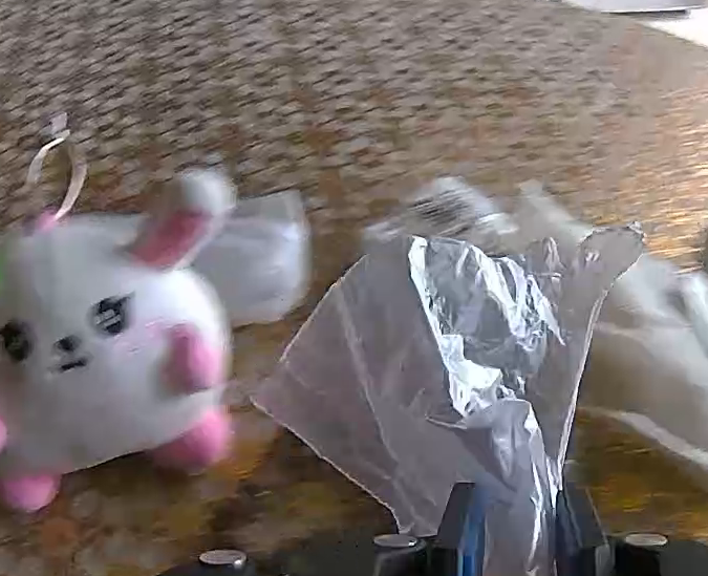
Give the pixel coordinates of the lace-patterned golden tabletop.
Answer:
(420, 88)

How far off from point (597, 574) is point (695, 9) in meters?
2.43

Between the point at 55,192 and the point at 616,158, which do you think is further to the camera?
the point at 616,158

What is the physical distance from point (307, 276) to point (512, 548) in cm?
25.4

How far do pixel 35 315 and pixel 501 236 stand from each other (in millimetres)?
218

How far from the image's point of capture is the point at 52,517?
27.4 centimetres

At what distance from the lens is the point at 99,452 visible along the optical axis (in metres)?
0.26

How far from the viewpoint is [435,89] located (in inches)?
20.43

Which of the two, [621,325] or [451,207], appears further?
[451,207]

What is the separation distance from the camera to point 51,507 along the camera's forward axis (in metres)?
0.28

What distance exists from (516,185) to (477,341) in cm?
30.7

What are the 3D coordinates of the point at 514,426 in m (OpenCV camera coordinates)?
(0.029, 0.025, 0.141)

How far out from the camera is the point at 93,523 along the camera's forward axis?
10.81 inches

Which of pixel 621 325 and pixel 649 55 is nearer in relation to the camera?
pixel 621 325

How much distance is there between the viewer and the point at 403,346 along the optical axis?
0.520 feet

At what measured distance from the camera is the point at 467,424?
0.473ft

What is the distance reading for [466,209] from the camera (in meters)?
0.39

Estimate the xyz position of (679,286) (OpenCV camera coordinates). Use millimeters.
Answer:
(151, -1, 346)
